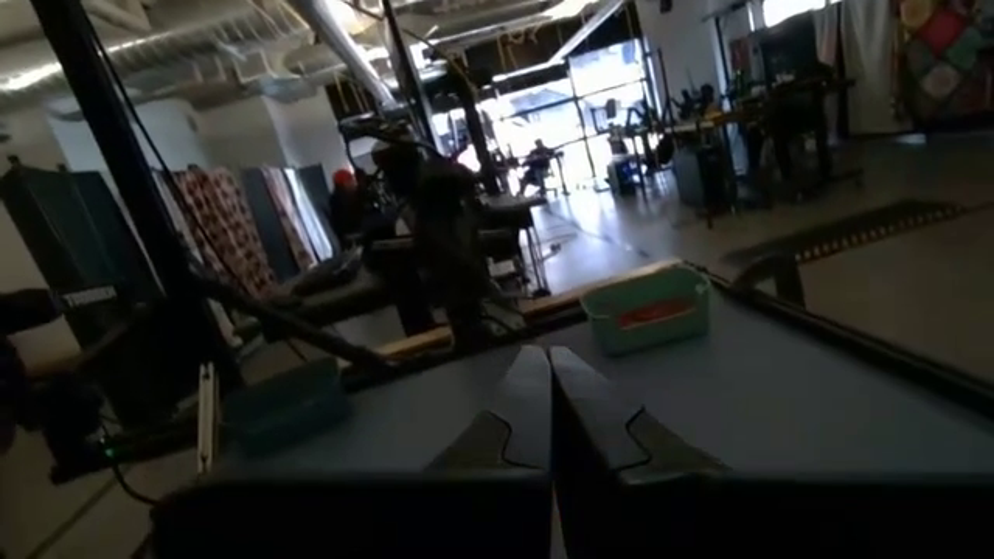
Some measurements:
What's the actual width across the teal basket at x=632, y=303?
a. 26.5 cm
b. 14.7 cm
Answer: b. 14.7 cm
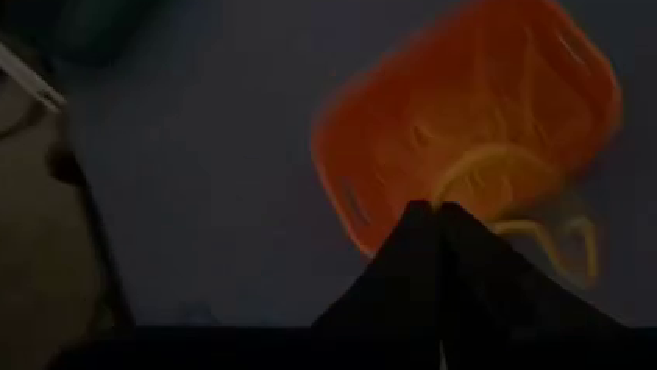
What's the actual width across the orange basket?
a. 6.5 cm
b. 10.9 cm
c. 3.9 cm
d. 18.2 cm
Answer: b. 10.9 cm
